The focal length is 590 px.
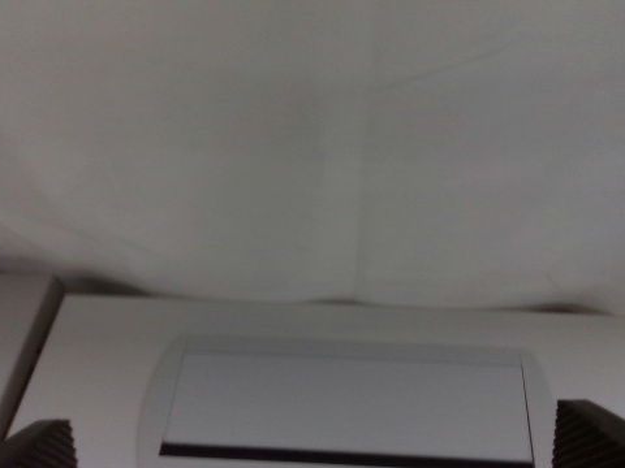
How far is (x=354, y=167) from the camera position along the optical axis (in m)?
0.39

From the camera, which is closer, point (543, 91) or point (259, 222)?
point (543, 91)

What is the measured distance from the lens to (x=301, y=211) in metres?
0.44

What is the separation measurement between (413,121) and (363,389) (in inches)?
10.82

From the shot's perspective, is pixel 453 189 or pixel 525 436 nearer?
pixel 453 189

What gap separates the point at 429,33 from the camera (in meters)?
0.29

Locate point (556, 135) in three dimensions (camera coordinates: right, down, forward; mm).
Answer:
(145, -59, 348)

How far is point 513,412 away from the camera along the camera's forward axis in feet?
1.65

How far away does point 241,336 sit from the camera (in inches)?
22.61

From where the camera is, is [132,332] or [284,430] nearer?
[284,430]

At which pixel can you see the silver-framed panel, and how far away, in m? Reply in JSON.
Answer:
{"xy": [347, 403], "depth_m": 0.521}

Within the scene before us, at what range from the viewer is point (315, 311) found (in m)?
0.58

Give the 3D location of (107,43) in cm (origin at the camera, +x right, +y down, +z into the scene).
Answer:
(-10.9, -10.2, 32.0)

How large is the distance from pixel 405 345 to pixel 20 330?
14.36 inches

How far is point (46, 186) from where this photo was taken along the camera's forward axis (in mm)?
445

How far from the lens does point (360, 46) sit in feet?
1.00

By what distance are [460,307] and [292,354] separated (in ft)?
0.54

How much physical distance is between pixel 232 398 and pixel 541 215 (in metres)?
0.31
